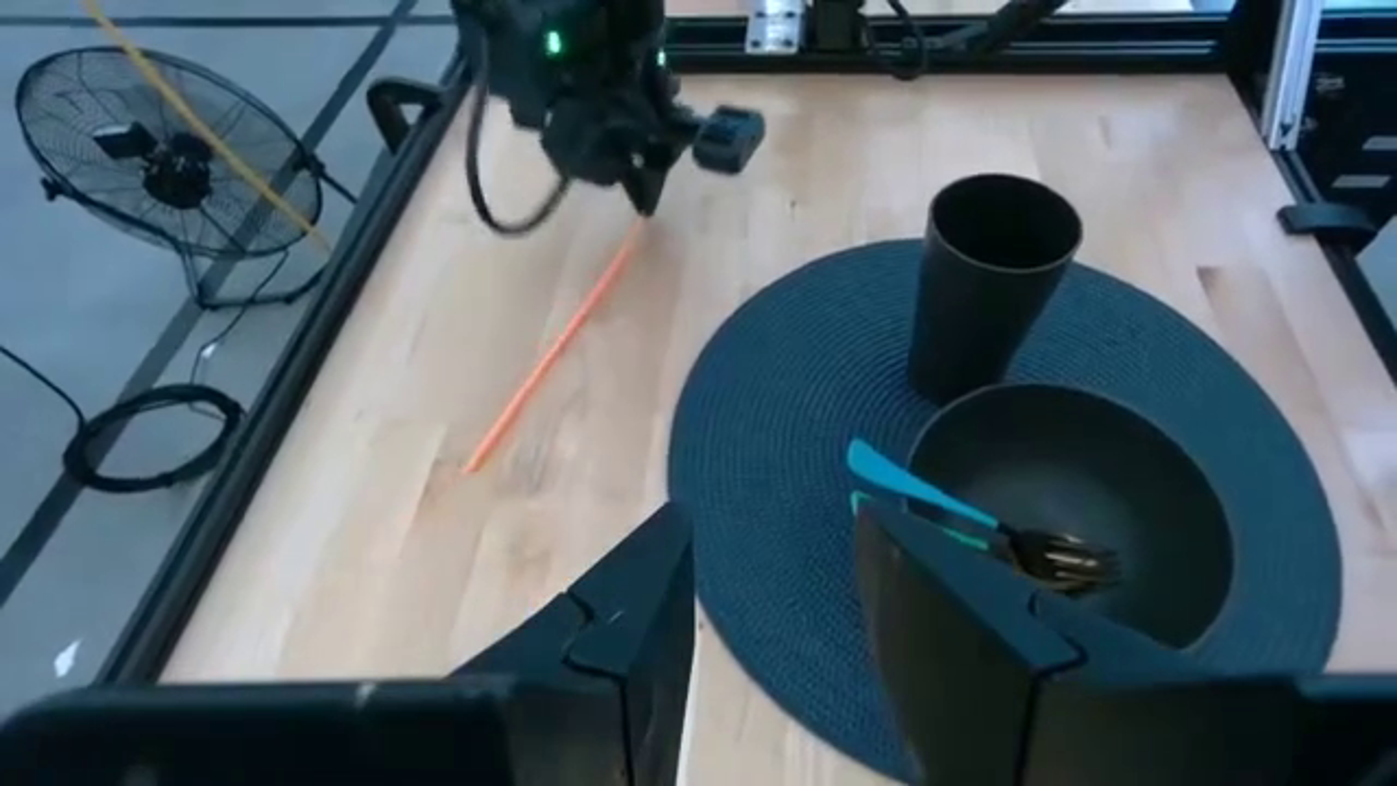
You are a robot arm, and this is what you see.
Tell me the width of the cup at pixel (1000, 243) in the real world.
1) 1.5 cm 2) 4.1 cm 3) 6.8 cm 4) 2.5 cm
3
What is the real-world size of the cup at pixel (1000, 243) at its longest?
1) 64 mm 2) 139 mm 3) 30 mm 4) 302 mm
2
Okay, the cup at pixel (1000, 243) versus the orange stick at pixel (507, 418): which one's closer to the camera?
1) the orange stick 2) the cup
2
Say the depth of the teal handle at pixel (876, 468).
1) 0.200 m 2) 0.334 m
2
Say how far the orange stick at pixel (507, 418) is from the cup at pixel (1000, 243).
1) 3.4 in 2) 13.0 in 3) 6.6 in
2
